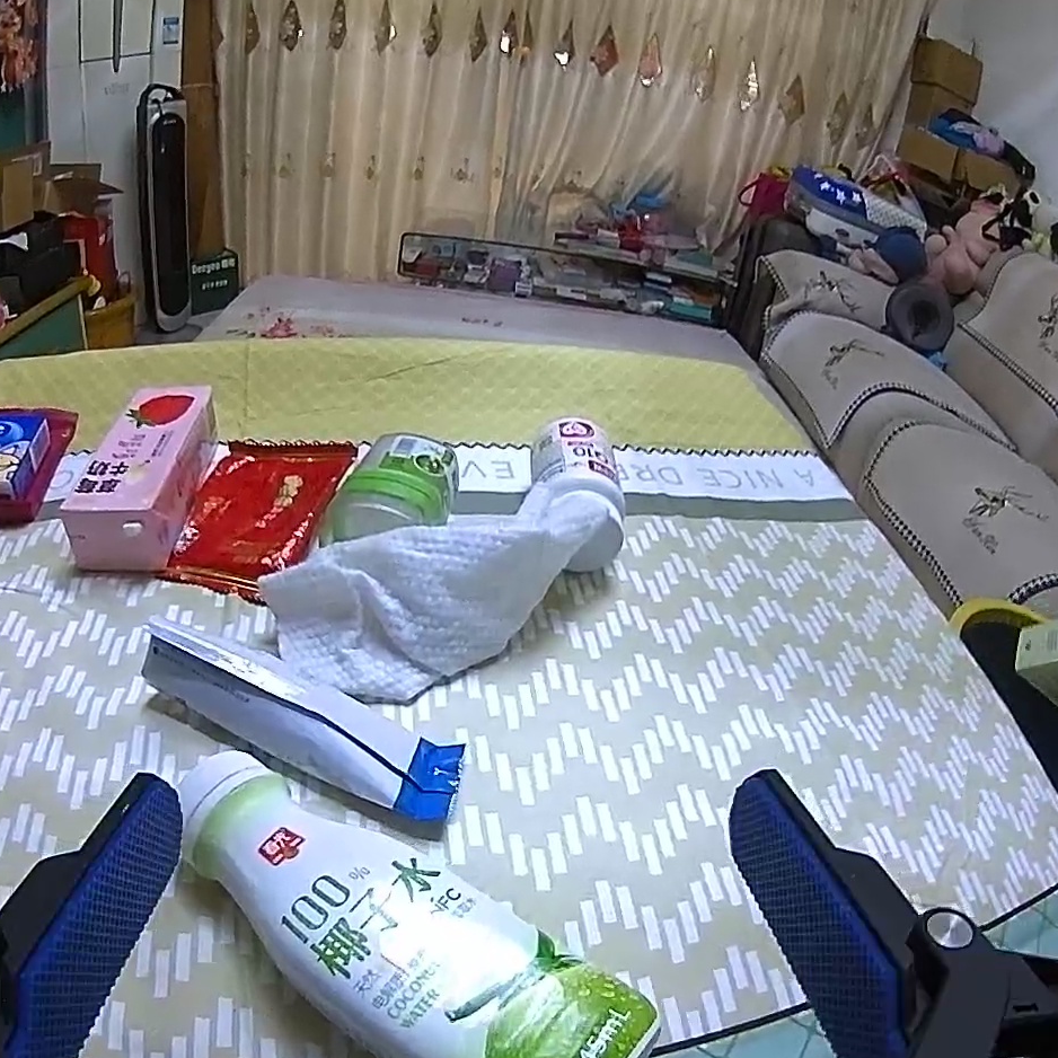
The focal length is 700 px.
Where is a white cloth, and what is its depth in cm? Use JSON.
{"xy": [443, 581], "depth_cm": 27.4}
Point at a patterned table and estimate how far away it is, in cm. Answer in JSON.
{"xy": [737, 666], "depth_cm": 31.1}
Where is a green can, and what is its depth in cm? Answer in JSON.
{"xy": [398, 491], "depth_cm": 30.5}
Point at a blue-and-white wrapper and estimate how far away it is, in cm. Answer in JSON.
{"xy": [297, 716], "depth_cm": 23.8}
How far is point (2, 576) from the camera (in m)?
0.304
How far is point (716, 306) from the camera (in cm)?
238.3
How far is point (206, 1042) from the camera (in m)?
0.169
